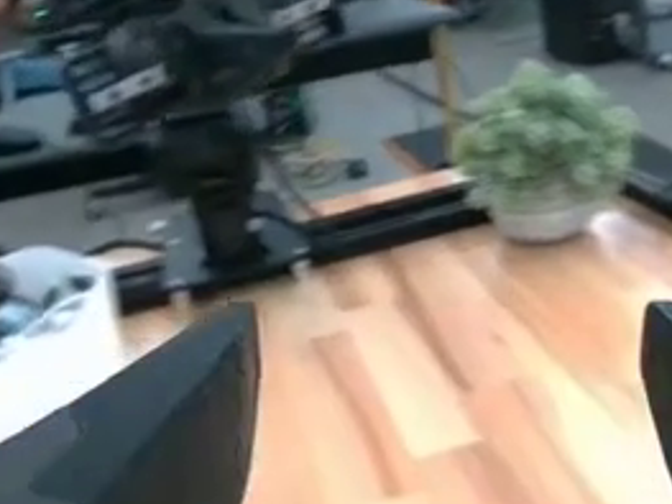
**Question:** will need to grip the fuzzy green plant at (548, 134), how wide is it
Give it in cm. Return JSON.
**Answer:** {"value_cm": 13.0}

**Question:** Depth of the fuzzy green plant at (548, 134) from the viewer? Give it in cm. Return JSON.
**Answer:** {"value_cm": 63.3}

